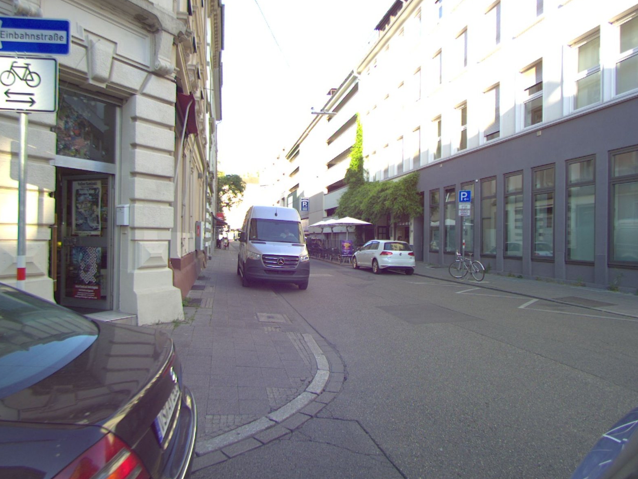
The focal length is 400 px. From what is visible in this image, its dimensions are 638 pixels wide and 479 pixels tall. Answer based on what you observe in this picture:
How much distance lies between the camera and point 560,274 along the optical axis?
13790mm

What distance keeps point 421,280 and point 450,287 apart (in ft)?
5.88

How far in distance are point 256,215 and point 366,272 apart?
21.2ft

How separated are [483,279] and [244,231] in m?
8.51

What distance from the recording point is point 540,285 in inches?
503

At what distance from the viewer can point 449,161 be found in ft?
66.3

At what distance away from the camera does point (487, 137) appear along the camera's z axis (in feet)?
58.1

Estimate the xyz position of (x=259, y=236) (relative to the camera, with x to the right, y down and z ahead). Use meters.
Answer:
(-1.81, -0.08, 12.21)

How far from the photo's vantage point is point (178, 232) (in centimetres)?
939

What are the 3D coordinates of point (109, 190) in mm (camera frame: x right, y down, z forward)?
(-3297, -735, 6142)

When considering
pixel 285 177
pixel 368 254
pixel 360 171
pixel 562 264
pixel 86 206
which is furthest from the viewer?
pixel 285 177

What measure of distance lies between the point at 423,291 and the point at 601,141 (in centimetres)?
691

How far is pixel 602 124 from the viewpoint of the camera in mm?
12364

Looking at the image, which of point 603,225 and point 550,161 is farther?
point 550,161

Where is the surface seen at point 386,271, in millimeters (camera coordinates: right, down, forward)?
(2975, 1358, 18372)

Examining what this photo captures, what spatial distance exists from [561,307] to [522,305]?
0.83 meters

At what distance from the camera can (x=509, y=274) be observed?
1577 cm

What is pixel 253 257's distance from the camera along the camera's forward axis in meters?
11.6

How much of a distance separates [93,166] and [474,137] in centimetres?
1642

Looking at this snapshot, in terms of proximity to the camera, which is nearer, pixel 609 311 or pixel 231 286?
pixel 609 311

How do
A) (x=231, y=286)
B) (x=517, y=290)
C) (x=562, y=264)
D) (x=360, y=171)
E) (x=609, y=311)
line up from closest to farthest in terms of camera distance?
(x=609, y=311)
(x=231, y=286)
(x=517, y=290)
(x=562, y=264)
(x=360, y=171)

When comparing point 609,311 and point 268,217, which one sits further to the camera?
point 268,217

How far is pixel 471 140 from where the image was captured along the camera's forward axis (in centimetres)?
1843
